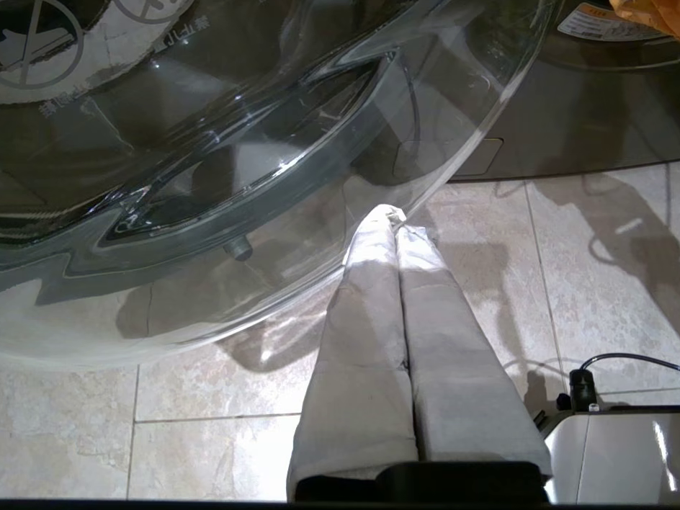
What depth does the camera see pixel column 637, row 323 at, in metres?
0.77 m
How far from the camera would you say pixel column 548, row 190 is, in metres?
0.86 m
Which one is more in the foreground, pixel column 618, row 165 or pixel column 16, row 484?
Pixel column 16, row 484
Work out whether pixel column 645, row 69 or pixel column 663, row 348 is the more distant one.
Pixel column 663, row 348
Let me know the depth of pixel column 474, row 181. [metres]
0.86 m
